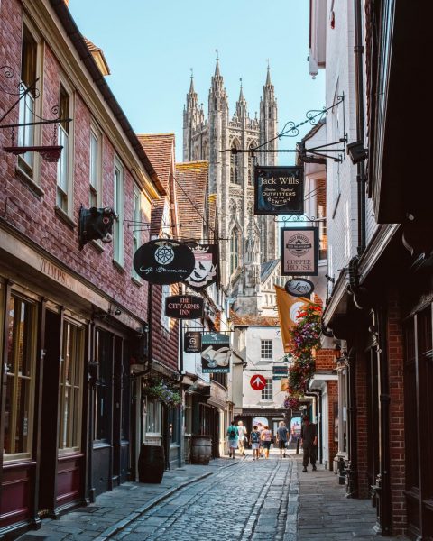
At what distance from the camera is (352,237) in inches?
558

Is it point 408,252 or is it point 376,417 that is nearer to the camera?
point 408,252

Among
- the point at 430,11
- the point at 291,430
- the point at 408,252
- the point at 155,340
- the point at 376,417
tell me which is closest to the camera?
the point at 430,11

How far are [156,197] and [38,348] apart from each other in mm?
10506

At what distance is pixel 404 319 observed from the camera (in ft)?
35.3

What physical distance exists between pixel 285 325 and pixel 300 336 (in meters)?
0.91

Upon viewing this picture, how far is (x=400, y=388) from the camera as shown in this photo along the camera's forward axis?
437 inches

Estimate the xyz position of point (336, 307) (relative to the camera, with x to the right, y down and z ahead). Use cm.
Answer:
(190, 58, 1464)

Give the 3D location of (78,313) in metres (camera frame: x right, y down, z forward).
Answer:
(-2.05, 0.63, 13.60)

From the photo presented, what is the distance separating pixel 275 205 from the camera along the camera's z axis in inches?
636

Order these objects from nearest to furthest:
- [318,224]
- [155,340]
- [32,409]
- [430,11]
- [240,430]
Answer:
[430,11] → [32,409] → [155,340] → [318,224] → [240,430]

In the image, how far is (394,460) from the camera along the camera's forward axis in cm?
1090

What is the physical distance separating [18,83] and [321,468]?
21788 mm

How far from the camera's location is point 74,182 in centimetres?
1323

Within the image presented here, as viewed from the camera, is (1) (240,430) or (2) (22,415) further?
(1) (240,430)

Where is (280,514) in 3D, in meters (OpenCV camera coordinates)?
(0.95, 3.65, 13.75)

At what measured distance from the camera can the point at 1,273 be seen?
959cm

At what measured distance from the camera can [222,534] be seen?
1134cm

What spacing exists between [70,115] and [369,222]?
4.47 meters

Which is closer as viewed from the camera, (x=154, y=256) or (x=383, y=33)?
(x=383, y=33)

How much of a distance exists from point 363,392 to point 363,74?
5358mm

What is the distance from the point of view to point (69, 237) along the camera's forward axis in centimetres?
1288

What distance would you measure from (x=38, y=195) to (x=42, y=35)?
6.79 ft
